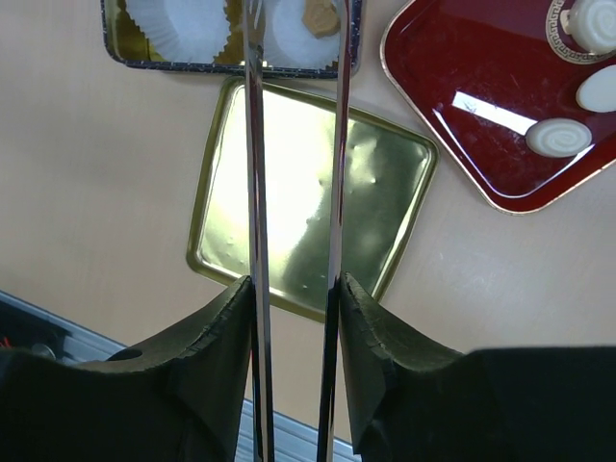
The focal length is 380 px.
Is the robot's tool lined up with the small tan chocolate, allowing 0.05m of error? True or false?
True.
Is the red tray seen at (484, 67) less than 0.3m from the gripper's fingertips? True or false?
True.
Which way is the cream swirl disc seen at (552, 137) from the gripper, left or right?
Right.
